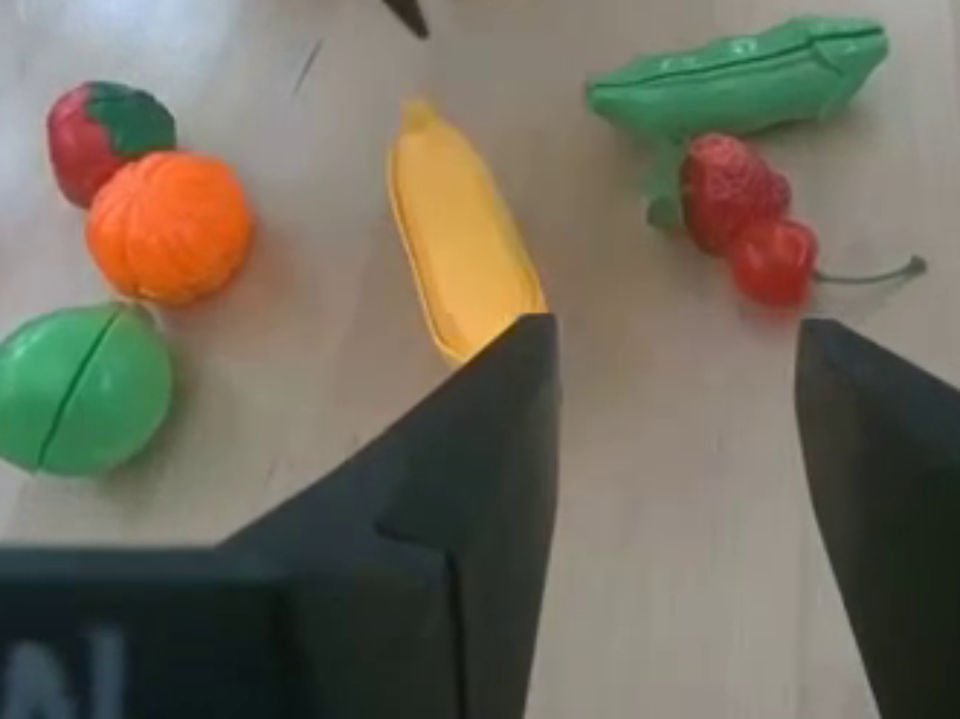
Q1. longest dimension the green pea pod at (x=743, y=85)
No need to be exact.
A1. 9 cm

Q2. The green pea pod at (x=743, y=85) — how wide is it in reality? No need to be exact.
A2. 3 cm

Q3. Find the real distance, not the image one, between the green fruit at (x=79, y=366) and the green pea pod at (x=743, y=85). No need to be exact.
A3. 21 cm

